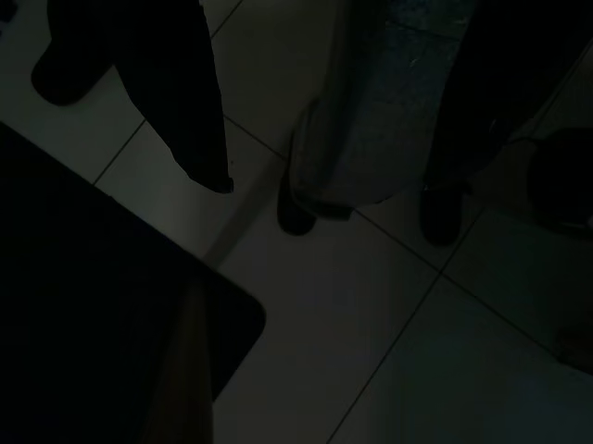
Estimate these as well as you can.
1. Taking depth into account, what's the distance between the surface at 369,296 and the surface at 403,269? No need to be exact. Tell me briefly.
Around 0.08 metres.
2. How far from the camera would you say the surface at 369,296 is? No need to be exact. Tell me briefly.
It's about 0.64 metres away.
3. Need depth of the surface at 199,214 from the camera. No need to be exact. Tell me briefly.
Its depth is about 0.62 metres.
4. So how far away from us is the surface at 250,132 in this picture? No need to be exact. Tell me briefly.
It's 0.64 metres away.
